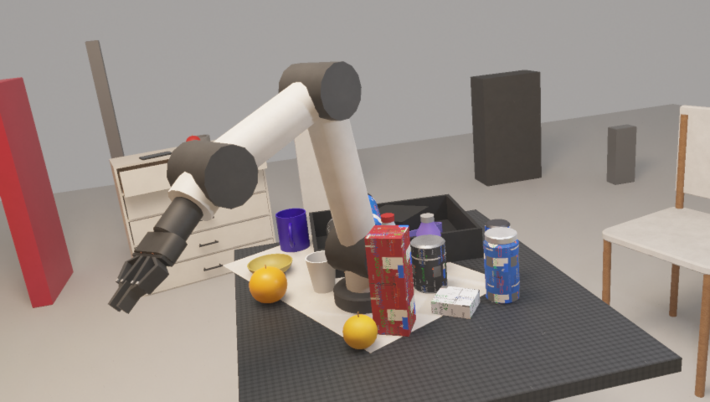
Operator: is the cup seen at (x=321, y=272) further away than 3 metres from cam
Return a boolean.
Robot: false
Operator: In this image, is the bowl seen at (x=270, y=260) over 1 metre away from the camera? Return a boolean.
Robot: true
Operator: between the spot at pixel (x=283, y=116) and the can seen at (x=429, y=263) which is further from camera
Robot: The can seen at (x=429, y=263) is more distant.
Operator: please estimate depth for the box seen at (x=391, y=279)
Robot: The box seen at (x=391, y=279) sits about 1.10 metres away.
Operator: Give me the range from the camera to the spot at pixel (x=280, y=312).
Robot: About 1.27 metres.
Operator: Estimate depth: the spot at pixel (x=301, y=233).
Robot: I'd say 1.59 metres.
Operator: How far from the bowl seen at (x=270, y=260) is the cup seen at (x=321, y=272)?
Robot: Best guess: 0.25 metres.
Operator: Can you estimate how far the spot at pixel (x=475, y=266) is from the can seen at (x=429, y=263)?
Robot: About 0.19 metres apart.
